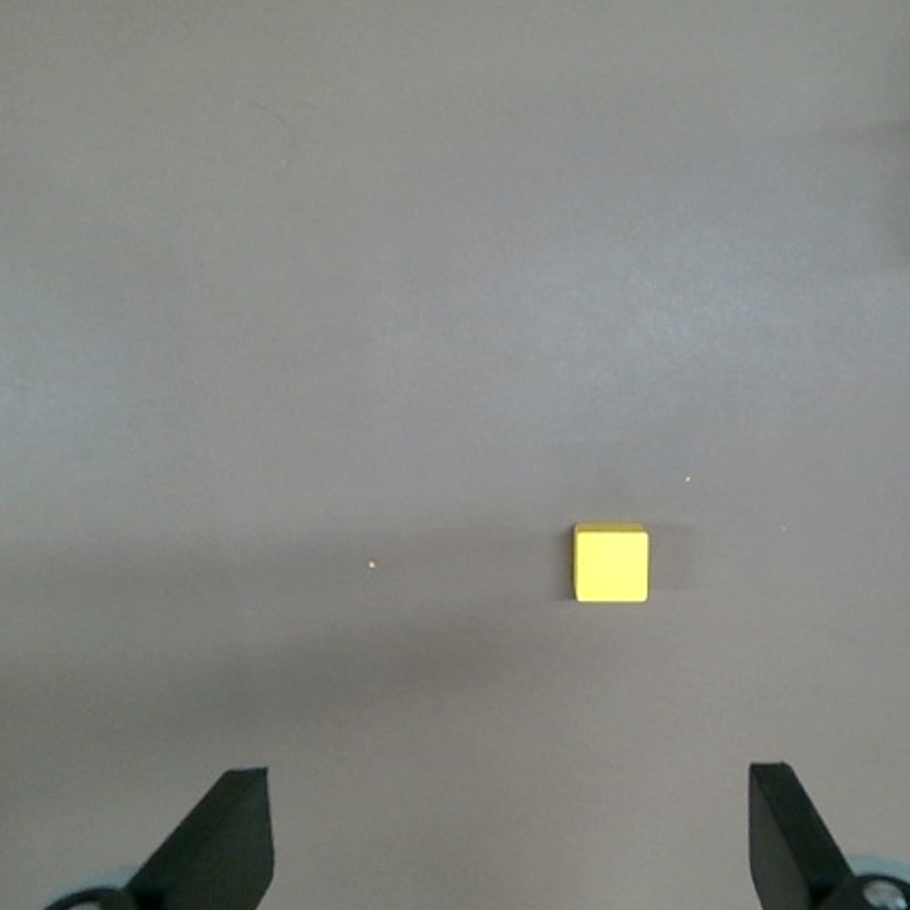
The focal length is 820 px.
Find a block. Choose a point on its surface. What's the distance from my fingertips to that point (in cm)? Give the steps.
Where the fingertips would meet: pixel (510, 780), depth: about 16.4 cm
Block: pixel (612, 564), depth: about 57.5 cm
Ahead = object depth - fingertip depth = 57.5 - 16.4 = 41.1 cm
Right of the fingertips: about 4.5 cm
Down from the fingertips: about -0.4 cm
Total distance = sqrt(ahead^2 + right^2 + down^2) = sqrt(41.1^2 + 4.5^2 + (-0.4)^2) = 41.3 cm
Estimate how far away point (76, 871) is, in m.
0.636
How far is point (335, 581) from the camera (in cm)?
61.2
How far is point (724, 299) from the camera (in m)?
0.593
